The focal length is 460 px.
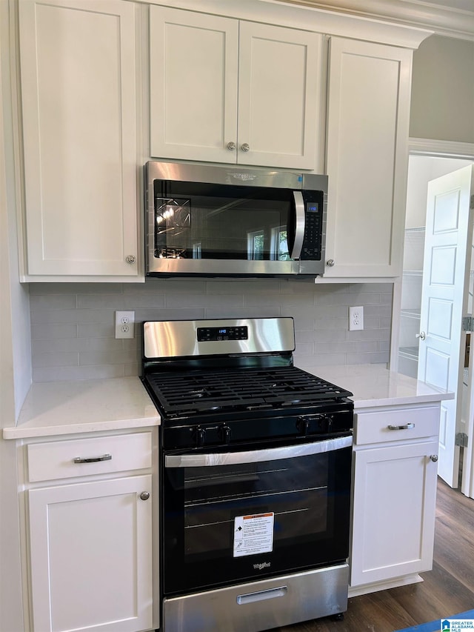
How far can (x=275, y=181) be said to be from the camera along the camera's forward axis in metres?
1.94

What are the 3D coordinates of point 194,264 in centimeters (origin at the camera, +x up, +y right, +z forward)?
(21, -17, 186)

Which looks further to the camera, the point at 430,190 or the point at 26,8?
the point at 430,190

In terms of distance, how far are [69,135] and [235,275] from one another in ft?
2.75

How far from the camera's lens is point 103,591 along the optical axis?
1627 millimetres

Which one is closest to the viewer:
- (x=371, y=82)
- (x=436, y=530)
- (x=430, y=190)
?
(x=371, y=82)

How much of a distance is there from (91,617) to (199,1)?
2.32 m

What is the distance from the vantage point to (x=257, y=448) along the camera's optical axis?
5.53ft

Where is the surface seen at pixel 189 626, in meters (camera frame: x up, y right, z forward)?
(-1.14, -0.17, 1.69)

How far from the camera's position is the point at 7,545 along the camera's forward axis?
59.6 inches

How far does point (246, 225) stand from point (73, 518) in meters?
1.27

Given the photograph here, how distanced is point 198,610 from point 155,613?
0.16 meters

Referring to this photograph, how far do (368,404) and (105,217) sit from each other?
128 centimetres

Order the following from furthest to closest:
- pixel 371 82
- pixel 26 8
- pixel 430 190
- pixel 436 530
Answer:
pixel 430 190, pixel 436 530, pixel 371 82, pixel 26 8

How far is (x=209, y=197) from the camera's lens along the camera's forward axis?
73.7 inches

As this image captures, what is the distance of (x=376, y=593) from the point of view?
2066 mm

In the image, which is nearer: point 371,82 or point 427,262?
point 371,82

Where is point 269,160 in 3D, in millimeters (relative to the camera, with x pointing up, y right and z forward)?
(666, 138, 1978)

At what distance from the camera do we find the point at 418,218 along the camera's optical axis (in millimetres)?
4387

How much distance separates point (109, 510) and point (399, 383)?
136 centimetres

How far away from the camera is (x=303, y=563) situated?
5.95 ft

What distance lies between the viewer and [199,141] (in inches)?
73.8

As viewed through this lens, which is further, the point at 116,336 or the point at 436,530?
the point at 436,530
